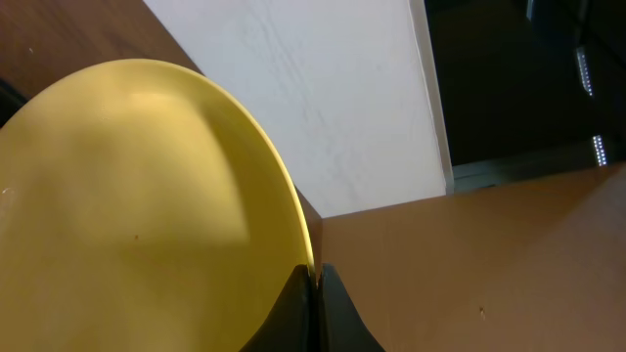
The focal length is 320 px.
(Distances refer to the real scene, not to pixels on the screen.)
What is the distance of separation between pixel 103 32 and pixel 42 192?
1.150 ft

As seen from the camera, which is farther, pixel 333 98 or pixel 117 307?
pixel 333 98

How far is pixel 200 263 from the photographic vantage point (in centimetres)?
12.5

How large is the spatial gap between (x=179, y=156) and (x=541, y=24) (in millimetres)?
1500

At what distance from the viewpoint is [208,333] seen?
0.12 meters

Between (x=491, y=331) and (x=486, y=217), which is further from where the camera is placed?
(x=486, y=217)

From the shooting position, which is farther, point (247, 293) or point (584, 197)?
point (584, 197)

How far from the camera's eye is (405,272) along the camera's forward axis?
76.7 cm

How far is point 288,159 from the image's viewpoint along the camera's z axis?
752mm

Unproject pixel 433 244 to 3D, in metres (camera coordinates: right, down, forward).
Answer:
(0.302, 0.172, 0.774)

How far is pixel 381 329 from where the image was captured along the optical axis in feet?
2.36

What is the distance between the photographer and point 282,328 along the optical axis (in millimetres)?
60

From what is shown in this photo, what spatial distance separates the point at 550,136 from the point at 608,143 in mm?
194

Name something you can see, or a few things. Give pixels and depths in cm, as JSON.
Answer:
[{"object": "yellow plate", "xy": [137, 215], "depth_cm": 12.9}]

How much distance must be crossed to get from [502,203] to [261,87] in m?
0.62

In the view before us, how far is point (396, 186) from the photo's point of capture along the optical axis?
2.713ft

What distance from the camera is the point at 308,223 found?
856 millimetres

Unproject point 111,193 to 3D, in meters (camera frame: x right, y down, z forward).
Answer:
(-0.081, 0.008, 0.129)
